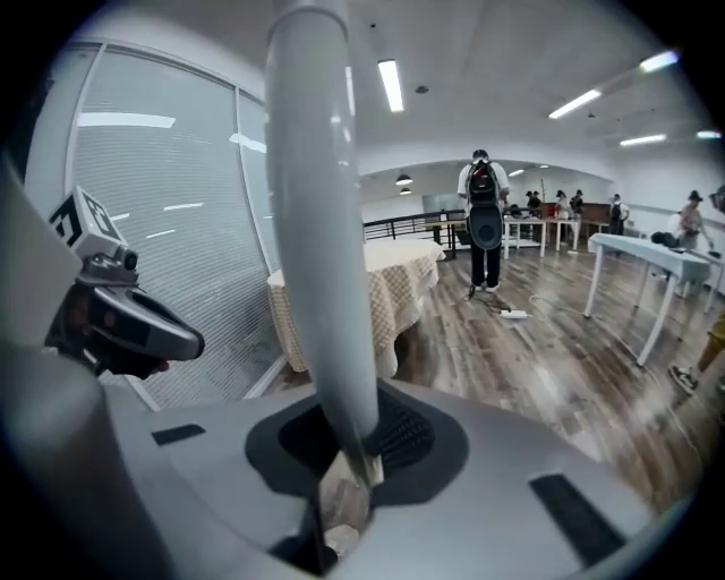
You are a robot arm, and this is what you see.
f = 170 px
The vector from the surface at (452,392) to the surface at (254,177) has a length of 199.3 centimetres.
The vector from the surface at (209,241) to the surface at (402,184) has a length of 463.2 centimetres.
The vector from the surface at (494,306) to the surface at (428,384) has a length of 113.4 centimetres.
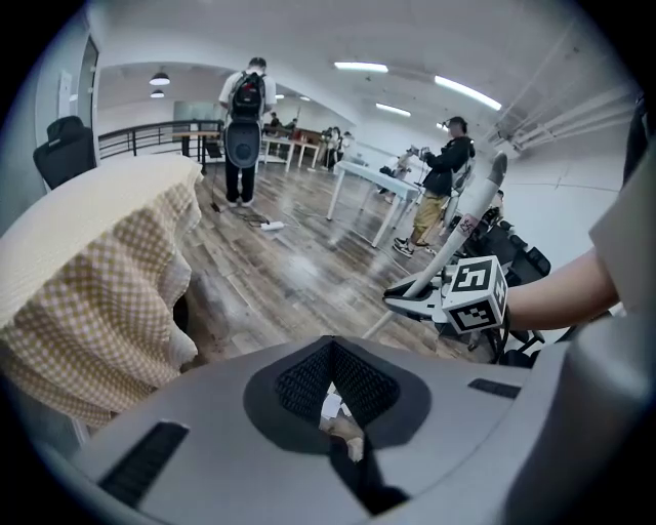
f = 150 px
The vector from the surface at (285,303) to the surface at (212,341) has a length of 47.0 centimetres.
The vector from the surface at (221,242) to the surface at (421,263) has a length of 228.7 centimetres.
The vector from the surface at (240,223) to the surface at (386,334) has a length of 162.3 centimetres.
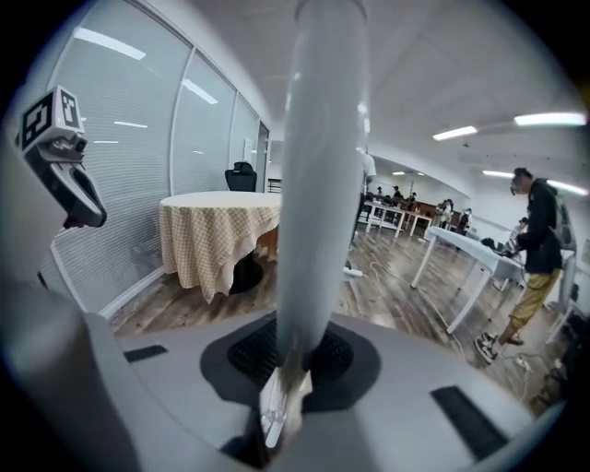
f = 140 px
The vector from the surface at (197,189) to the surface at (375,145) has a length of 442.7 centimetres.
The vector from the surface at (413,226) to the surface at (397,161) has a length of 206.4 centimetres.
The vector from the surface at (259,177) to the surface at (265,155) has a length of 74.1 centimetres.
